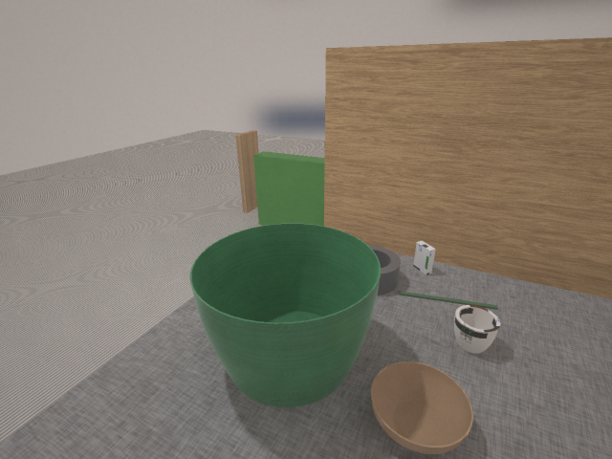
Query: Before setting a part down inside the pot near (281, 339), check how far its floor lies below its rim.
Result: Approximately 15.7 cm
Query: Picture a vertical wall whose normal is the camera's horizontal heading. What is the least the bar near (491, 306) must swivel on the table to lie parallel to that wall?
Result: Approximately 16 degrees
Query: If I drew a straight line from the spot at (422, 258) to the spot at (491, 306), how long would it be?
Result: Approximately 15.6 cm
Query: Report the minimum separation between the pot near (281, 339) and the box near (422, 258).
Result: Approximately 23.2 cm
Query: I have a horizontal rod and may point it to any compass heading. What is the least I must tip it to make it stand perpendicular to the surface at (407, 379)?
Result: Approximately 37 degrees
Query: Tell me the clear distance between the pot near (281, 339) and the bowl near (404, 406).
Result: Approximately 3.3 cm
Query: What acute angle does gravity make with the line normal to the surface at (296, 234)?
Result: Approximately 87 degrees
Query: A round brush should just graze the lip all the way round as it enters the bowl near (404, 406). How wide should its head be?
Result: Approximately 11.0 cm
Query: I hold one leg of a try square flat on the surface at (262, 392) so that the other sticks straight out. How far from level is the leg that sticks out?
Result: Approximately 15 degrees
